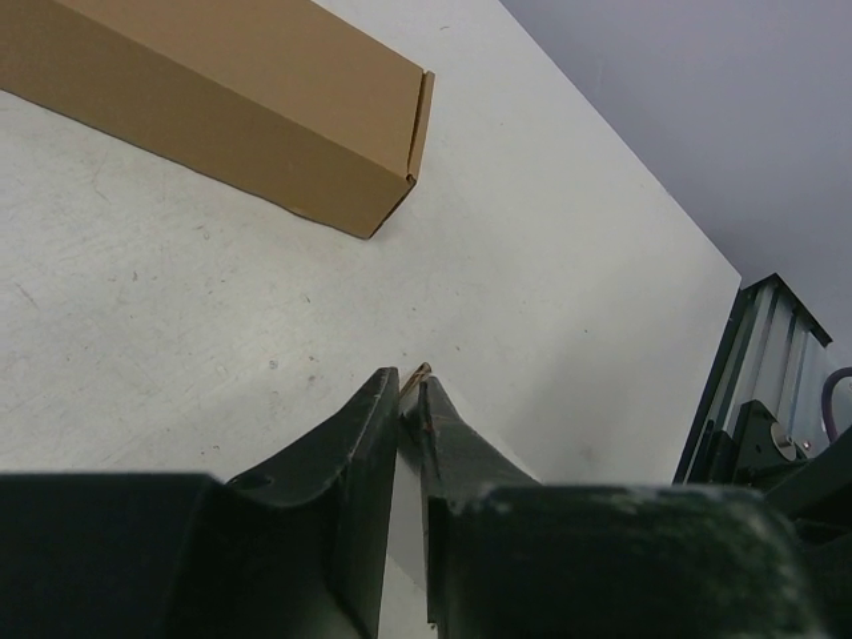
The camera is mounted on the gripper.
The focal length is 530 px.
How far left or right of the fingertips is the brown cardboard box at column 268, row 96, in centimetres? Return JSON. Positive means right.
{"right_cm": -6.1}
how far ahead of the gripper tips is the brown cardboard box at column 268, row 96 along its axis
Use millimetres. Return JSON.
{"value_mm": 128}
